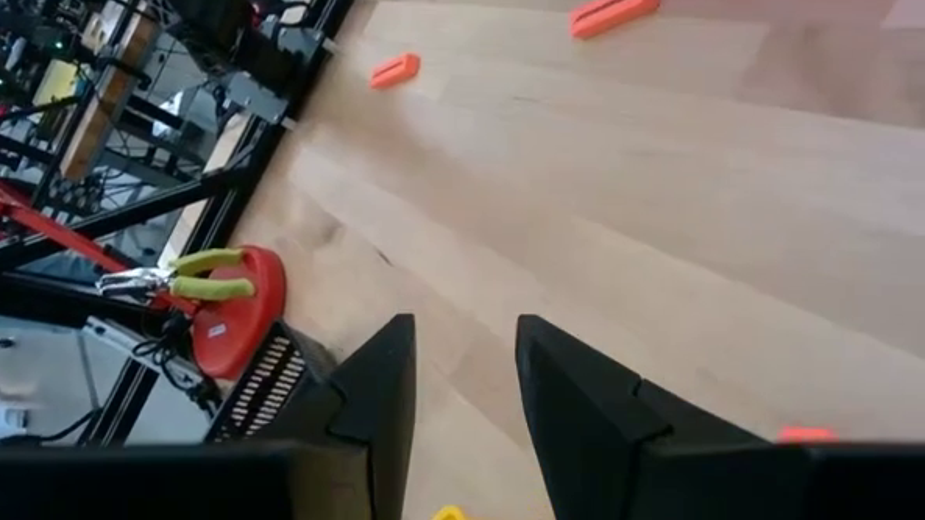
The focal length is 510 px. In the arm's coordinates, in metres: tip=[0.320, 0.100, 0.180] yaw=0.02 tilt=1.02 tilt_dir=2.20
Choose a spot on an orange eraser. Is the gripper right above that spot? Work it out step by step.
Orange eraser: at (401, 67)
Spot straight below the gripper: (724, 412)
Offset right in the image ≈ -0.211 m
Offset up in the image ≈ 0.336 m
Image right, in the arm's axes = (cos(yaw), sin(yaw)) = (cos(0.02), sin(0.02)) = (1.000, 0.020)
Image up, in the arm's axes = (-sin(yaw), cos(yaw)) = (-0.020, 1.000)
Move = offset right × image right + offset up × image up = -0.211 × (1.000, 0.020) + 0.336 × (-0.020, 1.000) = (-0.218, 0.332) m
Goal = tip + move = (0.320, 0.100) + (-0.218, 0.332) = (0.102, 0.432) m
Distance to move = √((-0.218)² + 0.332²) = 0.397 m
Lined up (within 0.02 m)? 0.397 ≥ 0.02, so no
